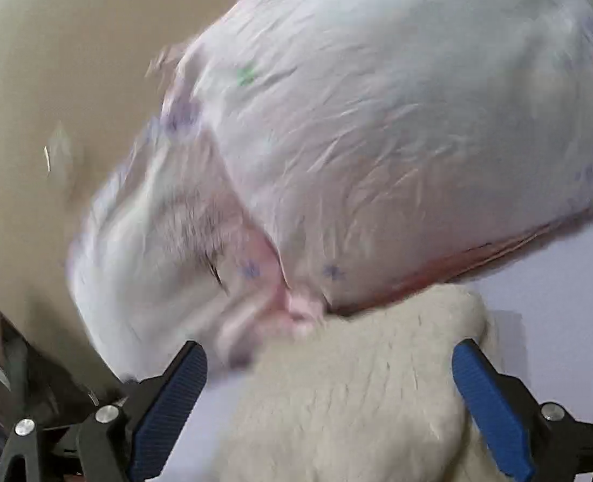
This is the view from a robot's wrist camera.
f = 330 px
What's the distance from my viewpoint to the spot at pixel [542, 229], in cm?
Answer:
~21.5 cm
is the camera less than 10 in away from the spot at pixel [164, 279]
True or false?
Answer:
False
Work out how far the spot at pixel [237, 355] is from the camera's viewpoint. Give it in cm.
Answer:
~39.7 cm
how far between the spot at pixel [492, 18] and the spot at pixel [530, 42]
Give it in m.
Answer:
~0.029 m
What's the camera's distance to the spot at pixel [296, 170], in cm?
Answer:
~25.9 cm
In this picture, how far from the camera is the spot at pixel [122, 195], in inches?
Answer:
~15.4 in
